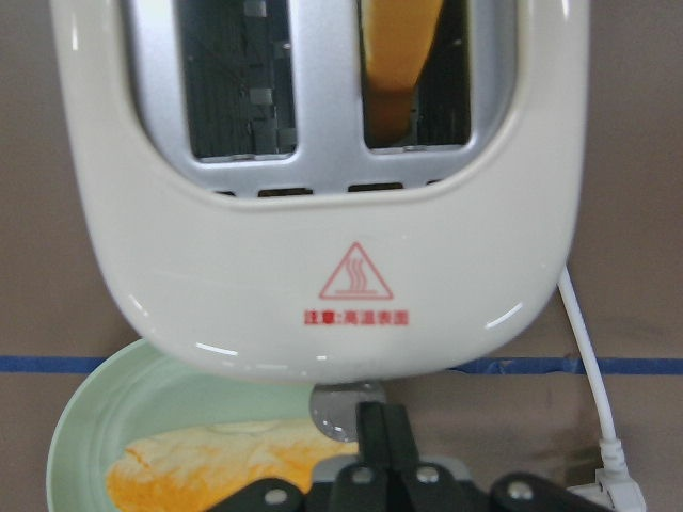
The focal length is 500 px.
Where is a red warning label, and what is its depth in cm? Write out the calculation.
Position in the image: (356, 280)
Edge pixels: (356, 242), (356, 299)
Apparent size = 299 - 242 = 57 px
Real size ≈ 1.4 cm
Distance = focal length · real size / apparent size = 500 · 1.4 / 57 = 12.3 cm
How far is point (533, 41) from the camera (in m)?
0.110
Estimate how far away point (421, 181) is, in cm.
11.7
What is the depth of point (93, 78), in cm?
11.4
